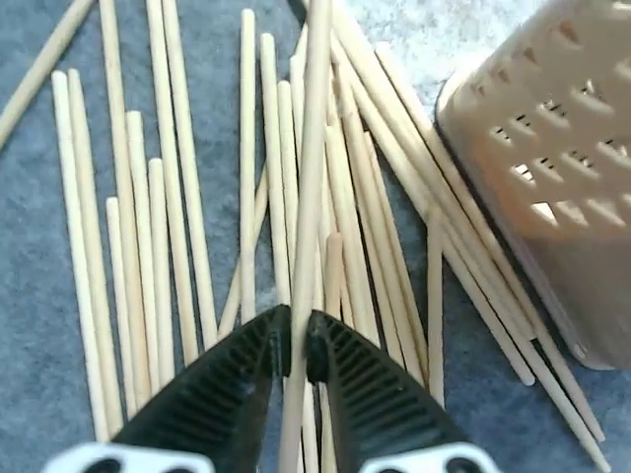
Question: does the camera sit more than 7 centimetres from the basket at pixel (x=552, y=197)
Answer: yes

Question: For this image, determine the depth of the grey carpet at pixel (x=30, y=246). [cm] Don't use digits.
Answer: eighteen centimetres

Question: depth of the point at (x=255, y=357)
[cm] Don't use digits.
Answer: ten centimetres

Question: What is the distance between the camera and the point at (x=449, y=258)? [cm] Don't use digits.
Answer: nineteen centimetres

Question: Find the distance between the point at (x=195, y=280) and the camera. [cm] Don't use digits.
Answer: eighteen centimetres

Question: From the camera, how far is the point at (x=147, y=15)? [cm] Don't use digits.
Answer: seventeen centimetres

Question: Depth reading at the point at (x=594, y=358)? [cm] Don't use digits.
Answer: nineteen centimetres

